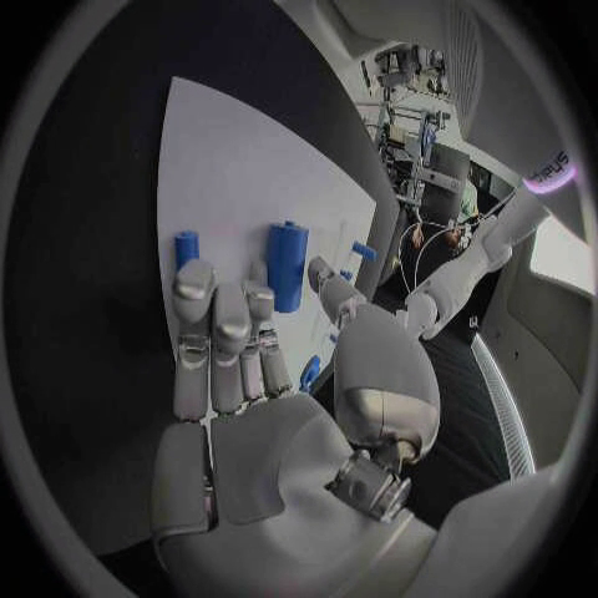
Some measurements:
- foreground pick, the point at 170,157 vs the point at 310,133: the point at 170,157
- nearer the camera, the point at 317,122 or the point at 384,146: the point at 317,122
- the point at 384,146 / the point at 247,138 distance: 140.9 centimeters
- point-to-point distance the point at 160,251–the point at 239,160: 6.9 centimeters
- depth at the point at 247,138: 9.0 centimeters
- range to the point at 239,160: 9.4 centimeters
